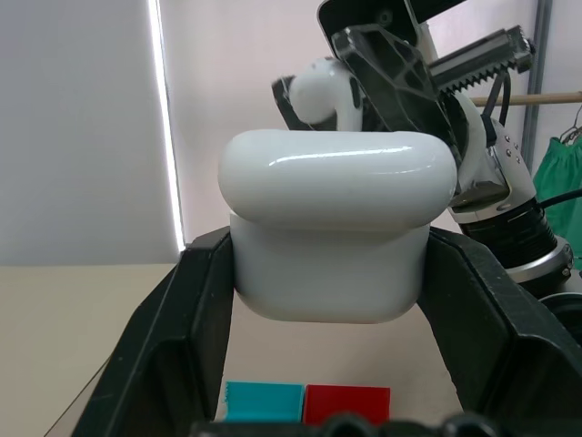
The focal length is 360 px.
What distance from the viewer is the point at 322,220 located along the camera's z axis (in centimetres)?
7.6

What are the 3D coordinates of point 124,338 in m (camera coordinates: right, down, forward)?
(-0.029, 0.020, 0.061)

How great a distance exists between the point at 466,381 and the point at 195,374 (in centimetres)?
5.2

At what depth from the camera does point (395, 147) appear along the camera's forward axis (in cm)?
7.3

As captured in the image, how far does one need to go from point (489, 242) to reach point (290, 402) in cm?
20.4

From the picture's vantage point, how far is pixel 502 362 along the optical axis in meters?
0.061

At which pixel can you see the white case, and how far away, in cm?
(336, 232), 8.4 cm

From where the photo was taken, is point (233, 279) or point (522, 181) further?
point (522, 181)

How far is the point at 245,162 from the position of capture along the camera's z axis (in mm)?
74

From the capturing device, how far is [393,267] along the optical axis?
85 mm

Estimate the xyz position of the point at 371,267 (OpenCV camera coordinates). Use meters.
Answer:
(0.019, 0.011, 0.086)

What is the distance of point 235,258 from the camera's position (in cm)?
9.3

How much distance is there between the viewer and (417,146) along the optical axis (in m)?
0.073

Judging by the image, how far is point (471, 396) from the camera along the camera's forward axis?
0.224 ft

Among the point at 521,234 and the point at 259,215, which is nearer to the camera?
the point at 259,215

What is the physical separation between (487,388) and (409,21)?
11.3cm

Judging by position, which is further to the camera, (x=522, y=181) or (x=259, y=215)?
(x=522, y=181)

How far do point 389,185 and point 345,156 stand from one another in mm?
11
